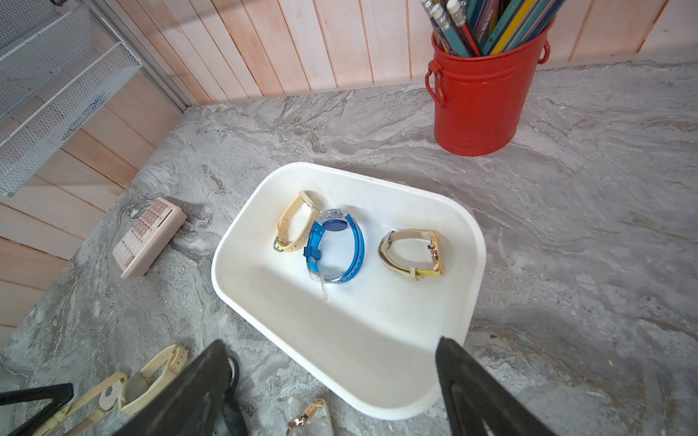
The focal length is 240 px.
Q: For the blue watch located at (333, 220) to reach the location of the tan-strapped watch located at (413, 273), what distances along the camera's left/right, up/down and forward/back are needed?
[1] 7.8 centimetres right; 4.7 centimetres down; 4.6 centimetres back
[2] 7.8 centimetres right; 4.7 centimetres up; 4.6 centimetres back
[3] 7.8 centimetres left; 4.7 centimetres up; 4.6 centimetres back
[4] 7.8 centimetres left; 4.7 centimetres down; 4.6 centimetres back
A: 1
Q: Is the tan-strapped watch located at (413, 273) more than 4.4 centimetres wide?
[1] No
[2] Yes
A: 2
